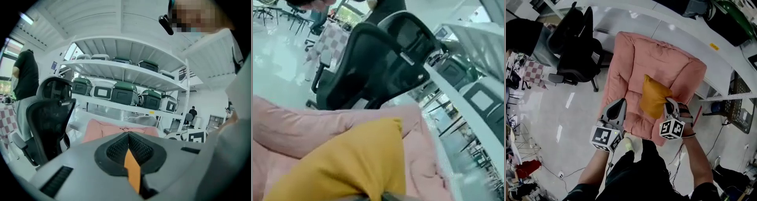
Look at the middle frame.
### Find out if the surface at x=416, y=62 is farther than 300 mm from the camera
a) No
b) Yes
b

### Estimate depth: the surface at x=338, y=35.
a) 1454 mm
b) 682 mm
a

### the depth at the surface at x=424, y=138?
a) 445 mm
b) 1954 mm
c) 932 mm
a

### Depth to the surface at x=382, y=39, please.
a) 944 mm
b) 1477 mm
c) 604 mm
c

